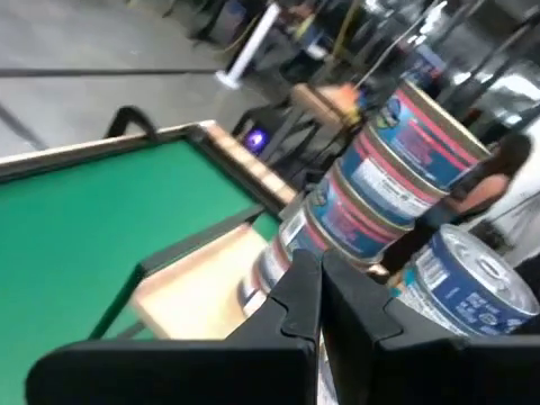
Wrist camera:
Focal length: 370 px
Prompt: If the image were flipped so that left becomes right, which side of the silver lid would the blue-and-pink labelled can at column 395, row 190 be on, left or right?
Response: Right.

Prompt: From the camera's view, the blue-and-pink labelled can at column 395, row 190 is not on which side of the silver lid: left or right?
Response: Right.

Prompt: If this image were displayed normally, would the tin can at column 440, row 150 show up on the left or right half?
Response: Right.

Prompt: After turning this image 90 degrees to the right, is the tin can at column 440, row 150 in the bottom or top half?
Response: Bottom.

